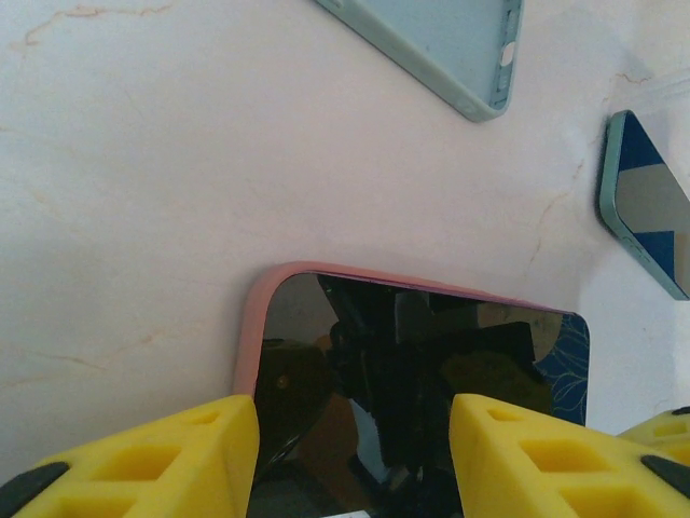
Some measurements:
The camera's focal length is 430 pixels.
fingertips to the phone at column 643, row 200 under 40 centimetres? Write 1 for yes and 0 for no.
1
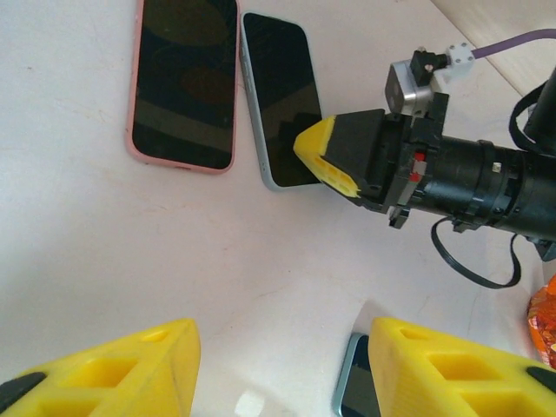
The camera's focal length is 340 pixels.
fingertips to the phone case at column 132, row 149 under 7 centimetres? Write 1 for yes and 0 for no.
0
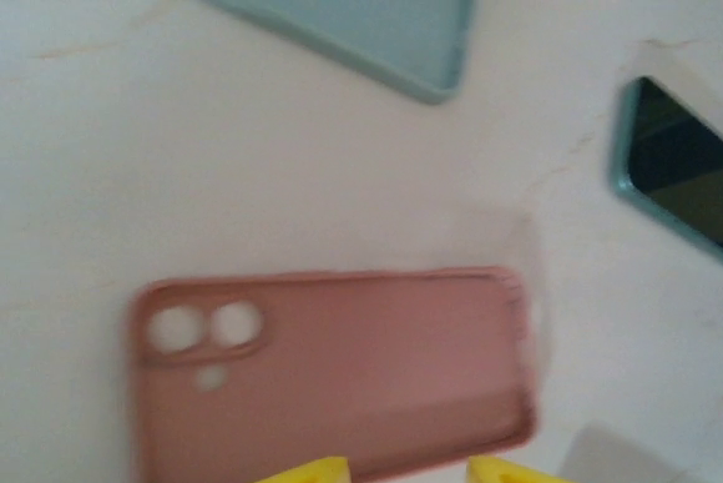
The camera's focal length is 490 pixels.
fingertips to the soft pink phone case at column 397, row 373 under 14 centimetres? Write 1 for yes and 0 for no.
1
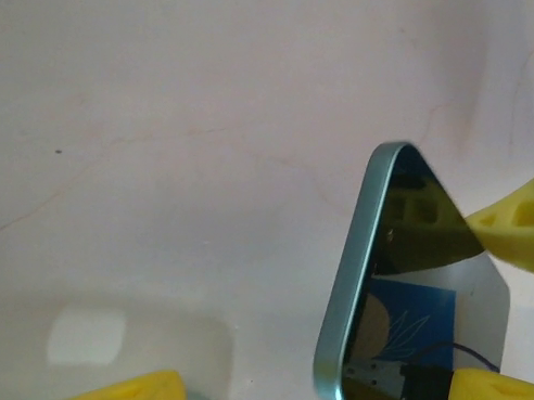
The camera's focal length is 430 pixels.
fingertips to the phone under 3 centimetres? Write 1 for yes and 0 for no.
0
